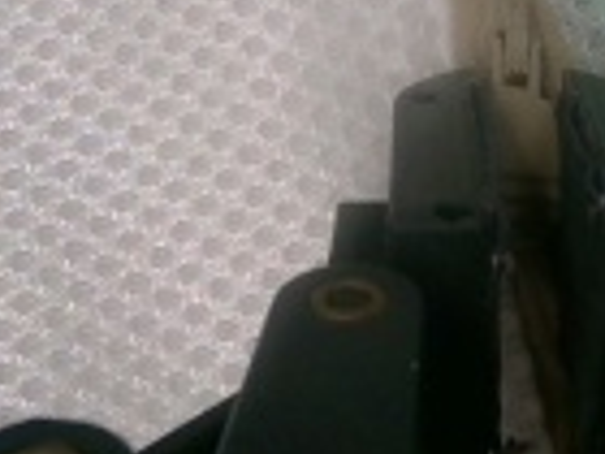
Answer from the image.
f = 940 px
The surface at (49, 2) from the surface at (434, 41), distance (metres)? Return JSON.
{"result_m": 0.063}
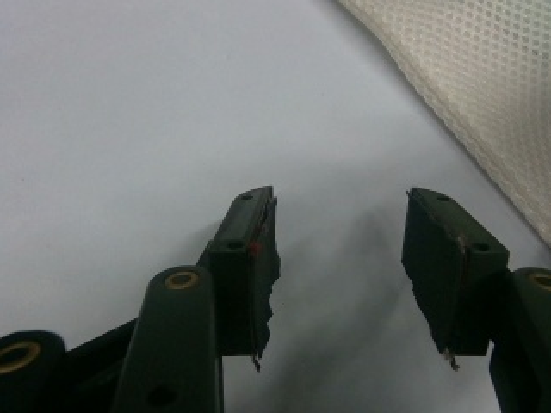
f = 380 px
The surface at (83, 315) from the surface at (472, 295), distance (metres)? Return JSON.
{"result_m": 0.105}
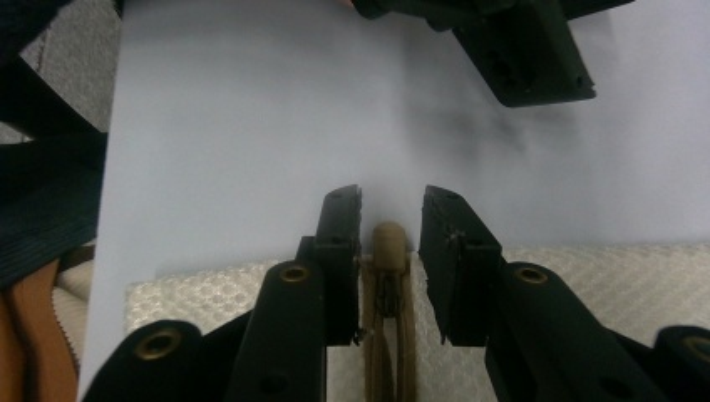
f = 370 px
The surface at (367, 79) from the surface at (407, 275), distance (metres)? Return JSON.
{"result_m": 0.074}
